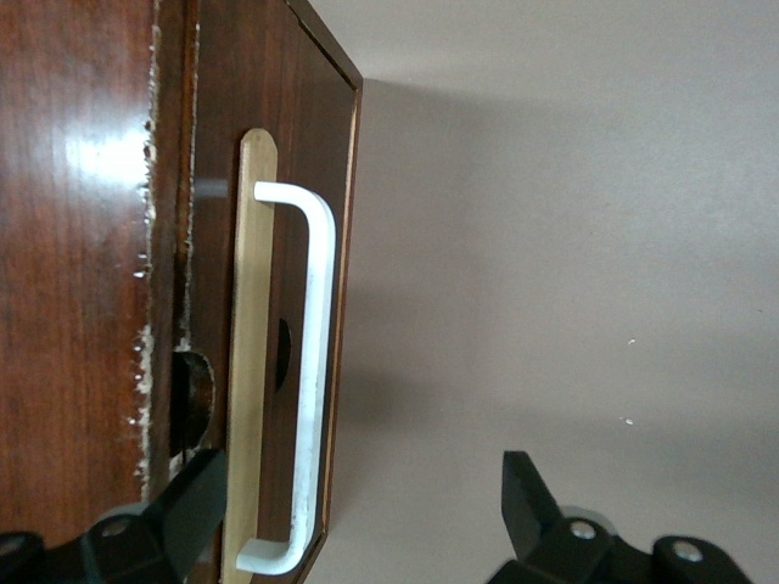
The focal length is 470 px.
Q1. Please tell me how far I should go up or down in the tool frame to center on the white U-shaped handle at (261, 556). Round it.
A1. Move 5 cm down.

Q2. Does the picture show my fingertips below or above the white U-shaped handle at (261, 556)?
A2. The fingertips appear above the white U-shaped handle at (261, 556) in the picture.

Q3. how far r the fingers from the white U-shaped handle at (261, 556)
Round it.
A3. Estimated at 8 cm.

